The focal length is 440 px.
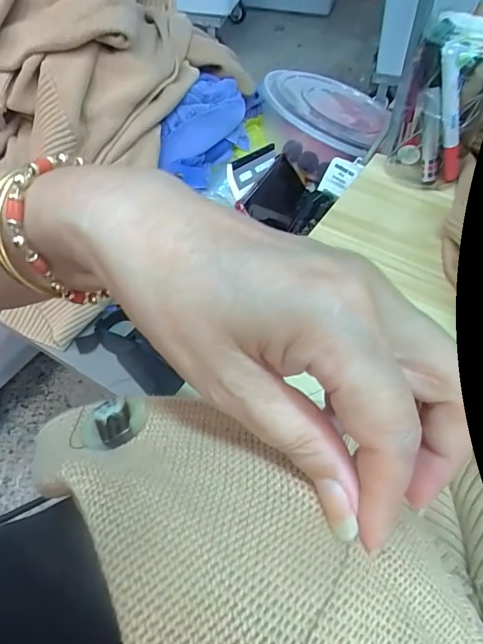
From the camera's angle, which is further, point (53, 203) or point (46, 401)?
point (46, 401)

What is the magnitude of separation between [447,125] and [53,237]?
0.423m

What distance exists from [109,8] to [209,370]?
0.498m

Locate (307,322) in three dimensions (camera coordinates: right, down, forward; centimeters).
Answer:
(1.7, 0.0, 11.5)

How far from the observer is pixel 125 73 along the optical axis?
0.491 m

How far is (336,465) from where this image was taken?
0.135 metres

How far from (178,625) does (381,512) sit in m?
0.070

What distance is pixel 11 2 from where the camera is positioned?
484mm

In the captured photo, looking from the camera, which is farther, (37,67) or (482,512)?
(37,67)

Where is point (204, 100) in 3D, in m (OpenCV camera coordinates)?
(-0.046, -0.276, 0.547)

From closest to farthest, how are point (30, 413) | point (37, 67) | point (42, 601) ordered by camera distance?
point (42, 601)
point (37, 67)
point (30, 413)

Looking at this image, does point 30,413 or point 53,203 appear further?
point 30,413

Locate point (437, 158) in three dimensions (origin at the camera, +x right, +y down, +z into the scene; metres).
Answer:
(0.215, -0.179, 0.481)

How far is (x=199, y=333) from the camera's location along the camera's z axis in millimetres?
128

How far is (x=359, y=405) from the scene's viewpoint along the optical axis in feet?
0.388

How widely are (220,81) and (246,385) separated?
0.558 m

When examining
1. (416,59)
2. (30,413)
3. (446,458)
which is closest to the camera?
(446,458)

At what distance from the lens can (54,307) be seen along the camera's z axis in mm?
571

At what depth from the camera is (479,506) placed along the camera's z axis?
0.251 metres

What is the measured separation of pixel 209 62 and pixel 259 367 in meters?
0.574

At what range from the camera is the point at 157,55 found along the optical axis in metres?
0.516

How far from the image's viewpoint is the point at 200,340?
0.129m

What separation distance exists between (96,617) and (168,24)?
639mm
